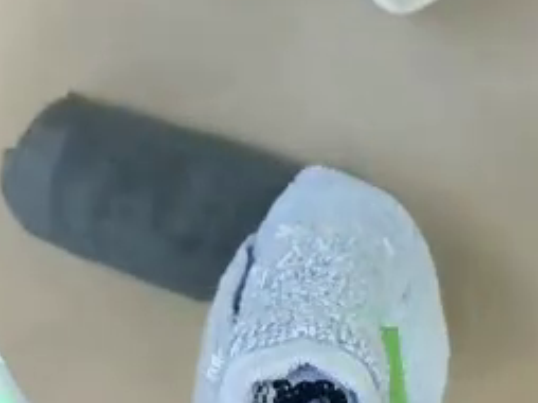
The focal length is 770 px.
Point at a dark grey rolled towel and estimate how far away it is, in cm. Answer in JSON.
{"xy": [134, 196], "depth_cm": 37.8}
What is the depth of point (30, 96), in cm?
46.6
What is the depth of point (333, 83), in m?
0.43
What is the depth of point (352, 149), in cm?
42.9
